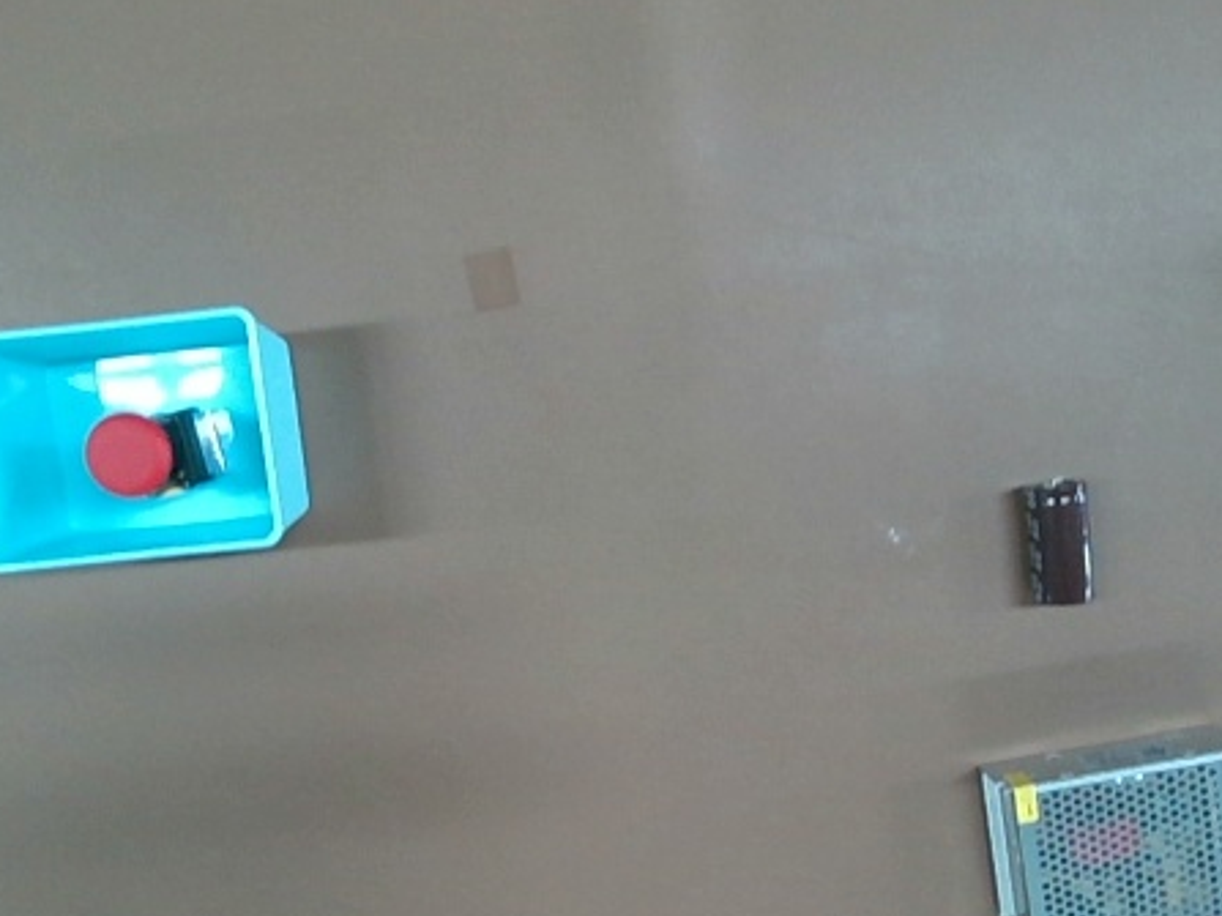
In terms of width, is the red button larger than 2 cm? Return JSON.
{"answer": true}
Work out the camera-relative left/right, up/down and forward/back move that takes the red button at (129, 452) to the spot where the cyan-blue box at (31, 392) is. (Unit: cm) Roughly is fine. Use signs: + is right and up and forward. Return JSON.
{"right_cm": -8, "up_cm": 4, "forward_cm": 6}
